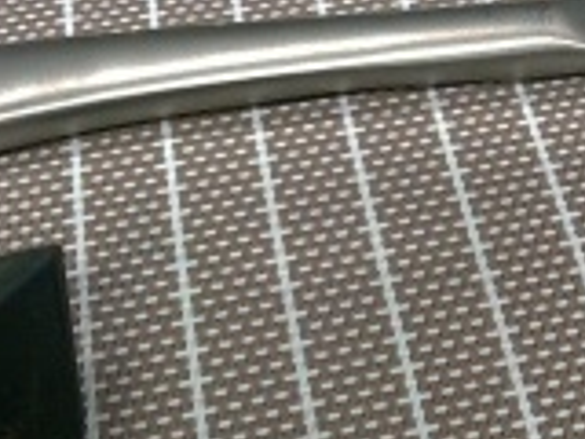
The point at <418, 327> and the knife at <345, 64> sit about 1.5 inches from each other.
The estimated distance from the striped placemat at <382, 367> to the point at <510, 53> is 1.9 inches.
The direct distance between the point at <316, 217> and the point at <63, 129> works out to 1.5 inches.
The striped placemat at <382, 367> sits 3.8 inches from the camera.
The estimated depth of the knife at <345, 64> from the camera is 4.4 inches.
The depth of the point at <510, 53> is 4.3 inches.
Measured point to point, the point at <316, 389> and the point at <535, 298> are 1.2 inches apart.
